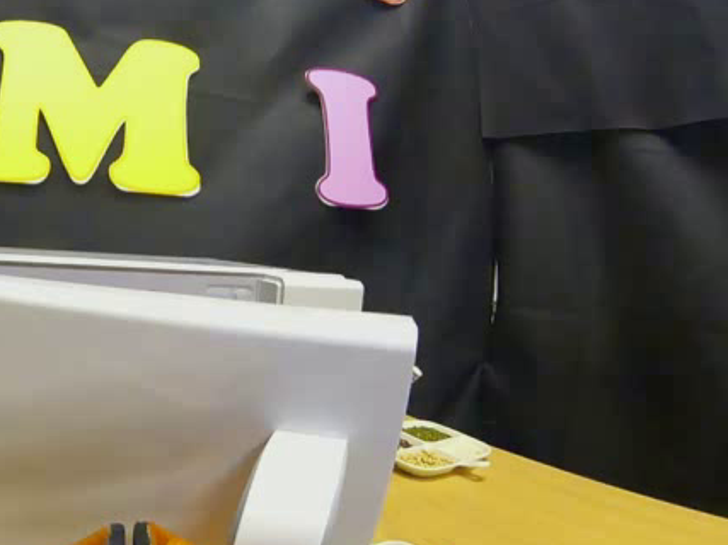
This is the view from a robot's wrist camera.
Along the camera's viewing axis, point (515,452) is 1074 mm out.
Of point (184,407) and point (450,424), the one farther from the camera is point (450,424).
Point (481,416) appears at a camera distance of 1142 mm.
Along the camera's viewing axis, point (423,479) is 577 mm out.
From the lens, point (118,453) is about 135 mm away.
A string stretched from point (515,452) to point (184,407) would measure 1080 mm.
